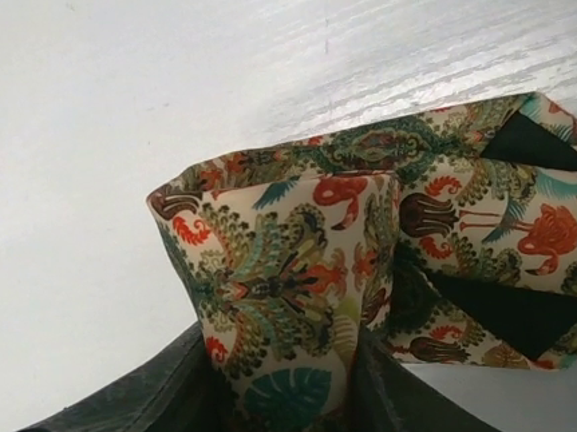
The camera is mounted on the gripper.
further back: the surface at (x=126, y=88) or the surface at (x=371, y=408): The surface at (x=126, y=88)
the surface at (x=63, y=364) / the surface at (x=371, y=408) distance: 212 millimeters
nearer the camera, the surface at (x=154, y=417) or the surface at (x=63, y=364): The surface at (x=154, y=417)
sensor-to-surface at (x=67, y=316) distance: 254 millimeters
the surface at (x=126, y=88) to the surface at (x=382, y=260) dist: 134 millimeters
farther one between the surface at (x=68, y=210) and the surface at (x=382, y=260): The surface at (x=68, y=210)
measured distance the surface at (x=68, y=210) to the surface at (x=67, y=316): 47 millimeters
